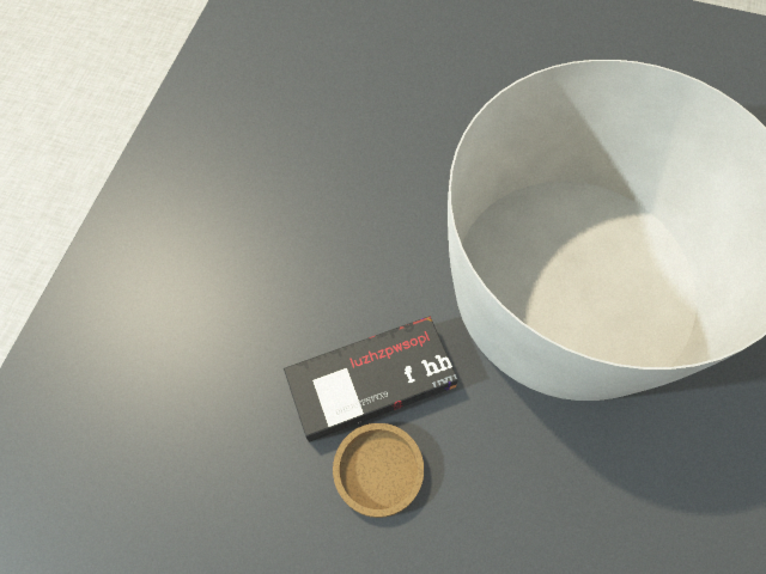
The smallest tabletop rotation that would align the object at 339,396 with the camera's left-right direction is 21 deg.
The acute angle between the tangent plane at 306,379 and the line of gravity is 90 deg.
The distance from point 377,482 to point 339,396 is 62 millimeters.
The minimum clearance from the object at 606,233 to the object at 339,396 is 21 millimeters.
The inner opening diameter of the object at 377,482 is 51 millimeters.
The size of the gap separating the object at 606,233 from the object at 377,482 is 78 millimeters.
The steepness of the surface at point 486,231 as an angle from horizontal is 0 deg.
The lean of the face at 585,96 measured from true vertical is 5 deg.
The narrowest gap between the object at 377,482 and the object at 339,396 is 5 millimeters.
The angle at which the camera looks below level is 66 deg.
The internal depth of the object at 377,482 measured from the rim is 9 millimeters.
